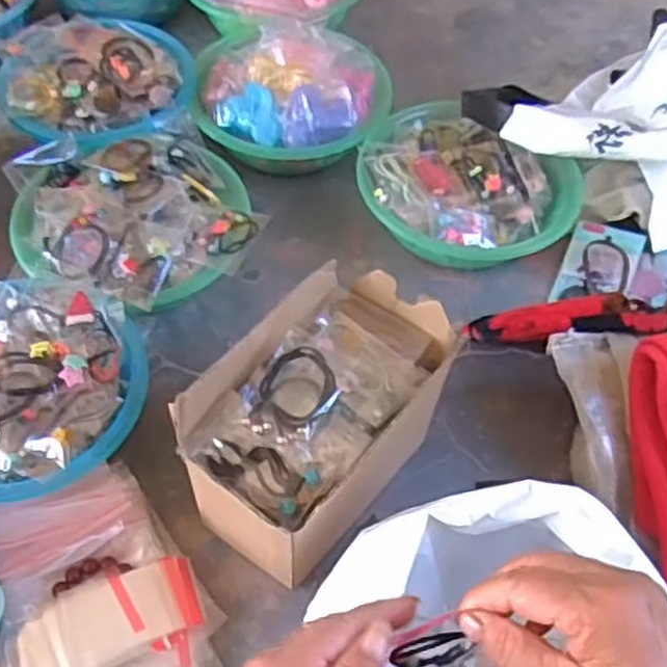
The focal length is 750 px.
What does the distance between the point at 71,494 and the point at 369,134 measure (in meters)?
0.52

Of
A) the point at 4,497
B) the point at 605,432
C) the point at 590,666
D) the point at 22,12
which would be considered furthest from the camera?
the point at 22,12

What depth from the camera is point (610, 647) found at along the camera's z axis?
0.29 m

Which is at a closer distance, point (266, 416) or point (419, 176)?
point (266, 416)

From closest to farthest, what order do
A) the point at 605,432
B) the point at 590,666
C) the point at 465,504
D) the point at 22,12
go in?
the point at 590,666
the point at 465,504
the point at 605,432
the point at 22,12

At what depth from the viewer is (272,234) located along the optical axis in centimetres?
87.2

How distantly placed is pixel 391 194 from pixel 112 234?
0.954 feet

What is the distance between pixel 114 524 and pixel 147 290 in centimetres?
23.0

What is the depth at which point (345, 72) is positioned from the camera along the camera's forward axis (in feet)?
3.03

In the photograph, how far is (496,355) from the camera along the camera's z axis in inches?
31.47

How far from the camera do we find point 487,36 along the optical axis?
1144 mm

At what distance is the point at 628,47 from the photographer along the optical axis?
3.774 ft

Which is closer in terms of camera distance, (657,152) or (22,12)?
(657,152)

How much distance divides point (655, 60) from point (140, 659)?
86.4cm

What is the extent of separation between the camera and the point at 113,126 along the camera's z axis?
85.3cm

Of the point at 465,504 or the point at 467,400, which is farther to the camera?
the point at 467,400

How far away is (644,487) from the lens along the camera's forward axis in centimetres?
64.6

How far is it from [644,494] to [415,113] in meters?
0.50

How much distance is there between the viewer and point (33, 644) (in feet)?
1.87

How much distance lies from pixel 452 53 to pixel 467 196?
1.195ft

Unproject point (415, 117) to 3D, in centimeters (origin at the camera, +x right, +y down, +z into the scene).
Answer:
(9.3, -24.4, 91.0)

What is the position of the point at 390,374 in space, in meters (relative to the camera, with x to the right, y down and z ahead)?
(0.042, 0.032, 0.571)

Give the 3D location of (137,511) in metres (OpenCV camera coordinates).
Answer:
(-0.167, 0.153, 0.625)
